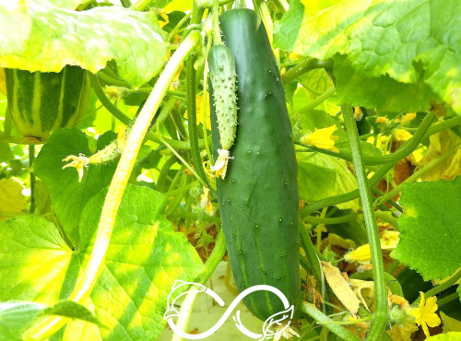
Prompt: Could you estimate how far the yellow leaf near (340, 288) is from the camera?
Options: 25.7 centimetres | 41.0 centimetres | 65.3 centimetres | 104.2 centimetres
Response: 65.3 centimetres

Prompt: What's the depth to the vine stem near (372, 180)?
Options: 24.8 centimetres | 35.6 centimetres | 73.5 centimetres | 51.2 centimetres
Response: 73.5 centimetres

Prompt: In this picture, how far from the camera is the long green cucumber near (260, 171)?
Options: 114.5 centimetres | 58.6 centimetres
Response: 58.6 centimetres

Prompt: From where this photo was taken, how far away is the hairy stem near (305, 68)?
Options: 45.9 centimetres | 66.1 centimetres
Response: 66.1 centimetres

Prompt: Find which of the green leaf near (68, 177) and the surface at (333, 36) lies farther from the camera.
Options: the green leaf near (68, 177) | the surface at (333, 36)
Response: the green leaf near (68, 177)

